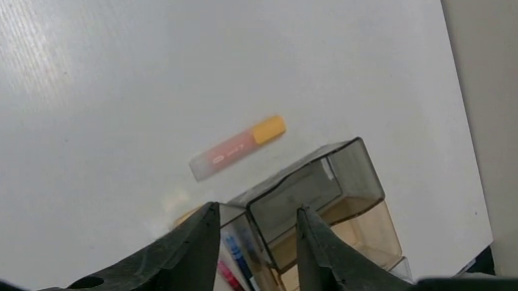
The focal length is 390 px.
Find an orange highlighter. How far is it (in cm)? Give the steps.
Position in the image: (219, 157)
Endpoints: (193, 171), (284, 122)
Size in pixels = √((284 − 193)² + (171 − 122)²) = 103 px
Physical size ≈ 11.5 cm
Distance from the camera = focal length × physical size / size in pixels = 390 × 11.5 / 103 = 43.5 cm
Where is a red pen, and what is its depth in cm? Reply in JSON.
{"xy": [228, 275], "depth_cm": 42.3}
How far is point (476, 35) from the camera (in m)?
0.575
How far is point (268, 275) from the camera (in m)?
0.414
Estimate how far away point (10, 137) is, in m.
0.328
